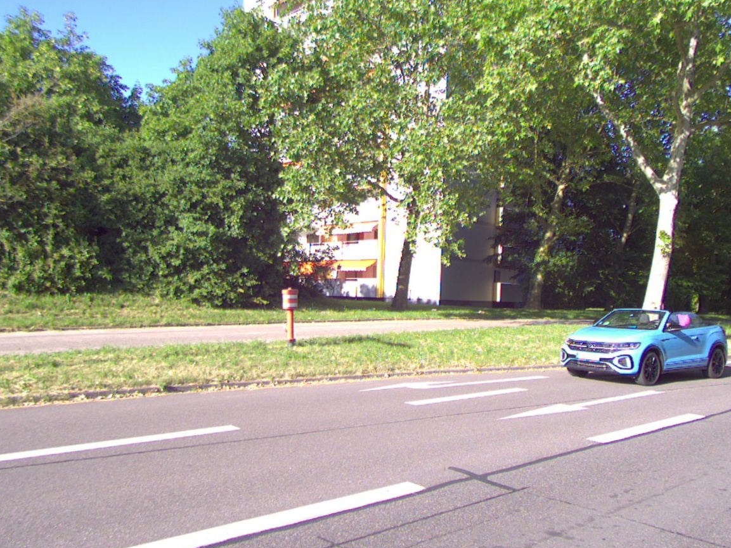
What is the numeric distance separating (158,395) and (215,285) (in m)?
10.8

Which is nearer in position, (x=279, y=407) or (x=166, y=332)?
(x=279, y=407)

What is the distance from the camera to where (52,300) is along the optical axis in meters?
17.1

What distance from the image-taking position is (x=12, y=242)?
17.7m

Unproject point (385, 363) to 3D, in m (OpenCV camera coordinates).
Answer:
(0.38, 1.77, 12.85)

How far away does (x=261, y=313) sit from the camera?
785 inches

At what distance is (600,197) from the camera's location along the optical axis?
3820cm

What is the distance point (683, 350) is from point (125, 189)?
16.1 metres

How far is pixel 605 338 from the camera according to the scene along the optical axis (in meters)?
12.8

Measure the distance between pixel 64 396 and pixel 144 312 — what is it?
927 cm

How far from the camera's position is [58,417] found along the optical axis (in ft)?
25.1

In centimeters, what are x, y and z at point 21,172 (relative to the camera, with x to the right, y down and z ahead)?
(-1061, -301, 1899)

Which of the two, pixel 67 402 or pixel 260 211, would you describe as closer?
pixel 67 402

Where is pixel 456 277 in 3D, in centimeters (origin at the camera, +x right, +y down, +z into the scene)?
(631, 24, 4456)

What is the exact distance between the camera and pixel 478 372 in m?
13.3

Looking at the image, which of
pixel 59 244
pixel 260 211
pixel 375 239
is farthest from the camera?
pixel 375 239

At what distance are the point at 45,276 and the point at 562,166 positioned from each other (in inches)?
1079

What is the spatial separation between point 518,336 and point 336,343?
19.6 ft

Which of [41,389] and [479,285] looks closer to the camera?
[41,389]

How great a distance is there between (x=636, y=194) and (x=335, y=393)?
34.2 metres

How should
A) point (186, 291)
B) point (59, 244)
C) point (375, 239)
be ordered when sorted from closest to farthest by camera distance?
point (59, 244)
point (186, 291)
point (375, 239)

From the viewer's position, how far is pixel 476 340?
1649 cm

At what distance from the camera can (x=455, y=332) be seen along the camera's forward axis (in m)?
17.6
